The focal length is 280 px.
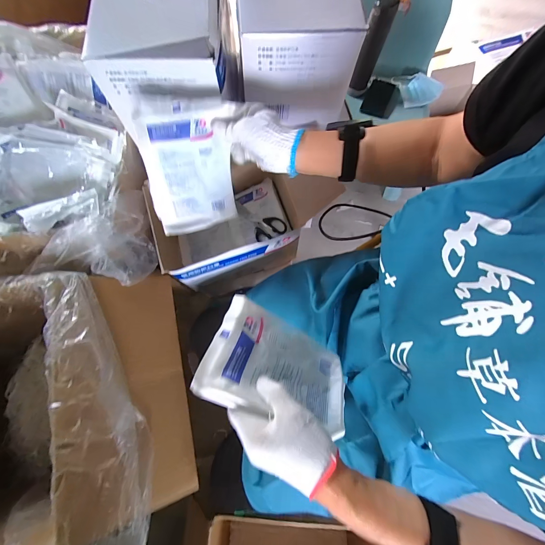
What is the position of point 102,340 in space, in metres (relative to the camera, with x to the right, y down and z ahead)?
(-0.282, 0.113, 0.462)

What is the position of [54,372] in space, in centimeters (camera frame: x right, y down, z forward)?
(-34.1, 15.6, 43.3)

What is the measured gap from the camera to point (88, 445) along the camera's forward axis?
1.356 ft

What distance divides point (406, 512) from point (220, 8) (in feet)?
2.29

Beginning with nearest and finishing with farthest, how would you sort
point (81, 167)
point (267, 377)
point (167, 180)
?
point (267, 377)
point (167, 180)
point (81, 167)

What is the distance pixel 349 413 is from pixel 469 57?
1893mm

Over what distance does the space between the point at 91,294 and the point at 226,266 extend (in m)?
0.24

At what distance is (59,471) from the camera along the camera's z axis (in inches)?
15.61

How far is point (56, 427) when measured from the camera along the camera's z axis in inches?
16.20

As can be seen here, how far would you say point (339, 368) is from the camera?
39.5cm

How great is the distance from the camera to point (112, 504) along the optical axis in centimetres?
41.1

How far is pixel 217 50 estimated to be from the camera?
39.8 cm

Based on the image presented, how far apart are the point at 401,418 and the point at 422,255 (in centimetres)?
22.0

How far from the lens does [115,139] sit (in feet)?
1.72

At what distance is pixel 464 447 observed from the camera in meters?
0.22

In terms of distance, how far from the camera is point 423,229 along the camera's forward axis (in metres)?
0.24

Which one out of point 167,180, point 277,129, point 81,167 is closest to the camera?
point 277,129

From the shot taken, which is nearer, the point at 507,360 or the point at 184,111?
the point at 507,360

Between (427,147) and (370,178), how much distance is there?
0.08m

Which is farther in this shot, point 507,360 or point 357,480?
point 357,480

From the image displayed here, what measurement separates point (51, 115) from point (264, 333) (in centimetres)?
61.8

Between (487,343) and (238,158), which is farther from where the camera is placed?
(238,158)

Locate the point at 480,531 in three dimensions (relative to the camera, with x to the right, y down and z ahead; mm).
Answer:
(185, 230, 246)
